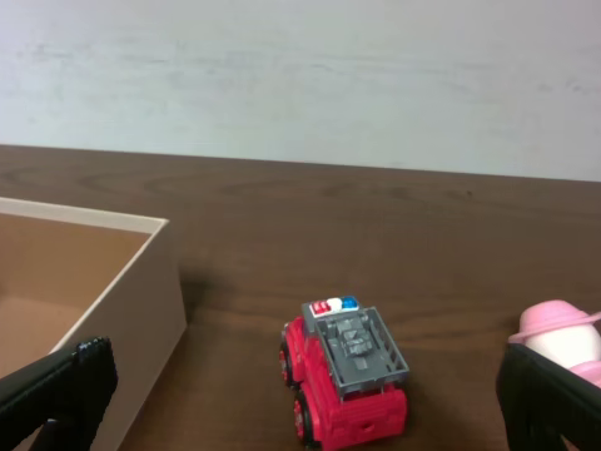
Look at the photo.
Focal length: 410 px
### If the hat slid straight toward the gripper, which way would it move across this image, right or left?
left

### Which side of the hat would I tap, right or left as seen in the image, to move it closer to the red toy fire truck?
right

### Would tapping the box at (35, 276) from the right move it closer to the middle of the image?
no

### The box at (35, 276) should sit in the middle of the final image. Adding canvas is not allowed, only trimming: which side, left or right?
right

